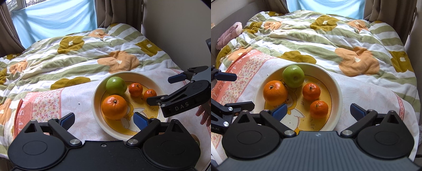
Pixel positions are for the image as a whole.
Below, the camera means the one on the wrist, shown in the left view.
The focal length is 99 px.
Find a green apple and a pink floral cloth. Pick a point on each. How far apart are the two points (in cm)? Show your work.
Green apple: pixel (116, 84), depth ≈ 23.8 cm
Pink floral cloth: pixel (39, 105), depth ≈ 26.7 cm
Offset across the image ≈ 24.6 cm
Depth offset = 26.7 − 23.8 = 2.9 cm
Straight-line distance = √(offset across the image² + depth offset²) = √(24.6² + 2.9²) = 24.8 cm
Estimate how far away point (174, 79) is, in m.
0.21
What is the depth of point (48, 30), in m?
1.01
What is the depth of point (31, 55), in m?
0.79
